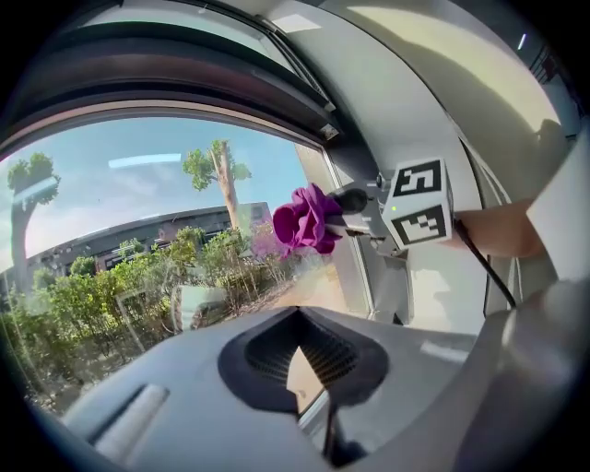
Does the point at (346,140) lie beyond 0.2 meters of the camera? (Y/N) Y
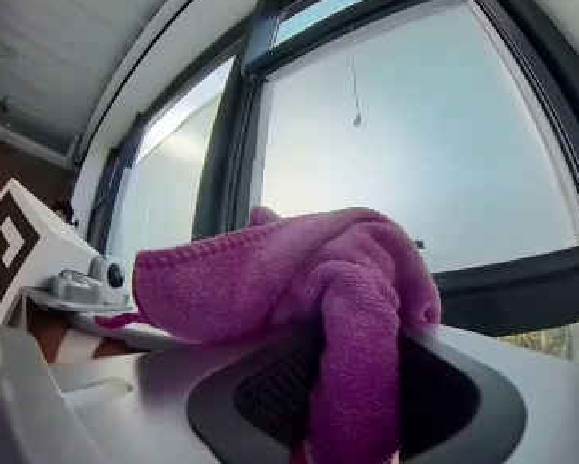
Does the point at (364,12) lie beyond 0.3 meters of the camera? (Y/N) Y
